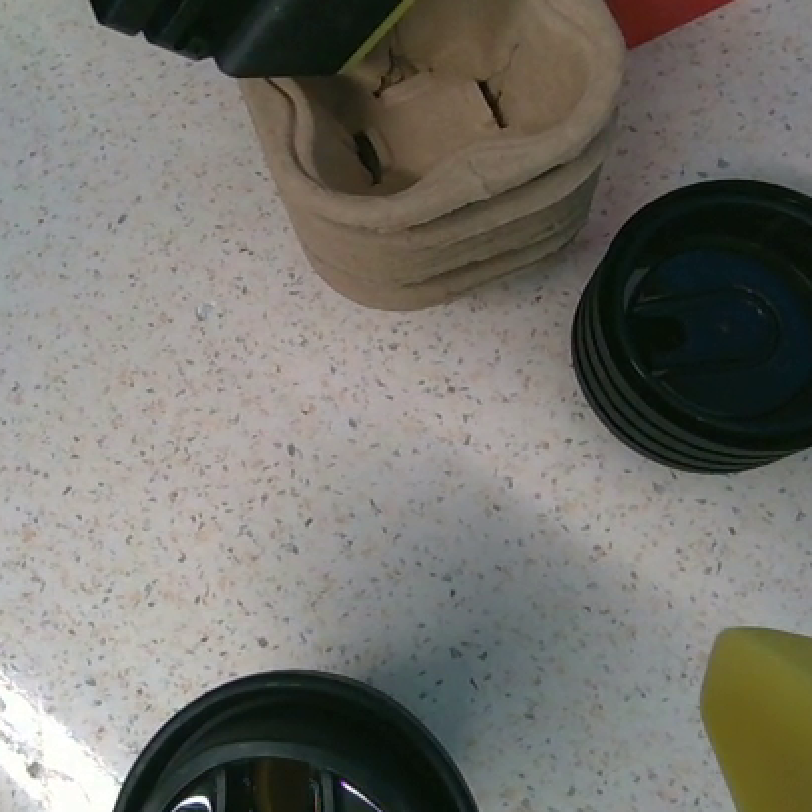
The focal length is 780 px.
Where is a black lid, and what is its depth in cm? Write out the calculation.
Position in the image: (737, 330)
Edges: (683, 188), (782, 455)
Apparent size = sqrt((782 - 683)**2 + (455 - 188)**2) = 285 px
True size ~ 8.9 cm
Depth = focal length * true size / apparent size = 780 * 8.9 / 285 = 24.4 cm
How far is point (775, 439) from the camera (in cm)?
22.8
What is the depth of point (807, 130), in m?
0.308
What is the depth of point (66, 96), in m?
0.385
